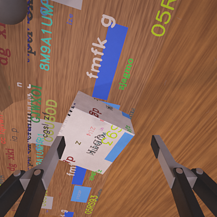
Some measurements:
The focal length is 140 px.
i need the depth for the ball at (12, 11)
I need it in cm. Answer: It's about 12.6 cm away.
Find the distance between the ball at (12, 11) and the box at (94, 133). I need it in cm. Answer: That's roughly 14.6 cm.
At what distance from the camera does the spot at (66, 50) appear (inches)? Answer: Roughly 6.8 in from the viewpoint.
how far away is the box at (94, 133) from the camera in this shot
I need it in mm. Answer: The box at (94, 133) sits about 173 mm away.
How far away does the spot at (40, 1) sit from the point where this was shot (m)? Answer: I'd say 0.149 m.
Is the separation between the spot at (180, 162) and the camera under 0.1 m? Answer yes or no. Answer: no
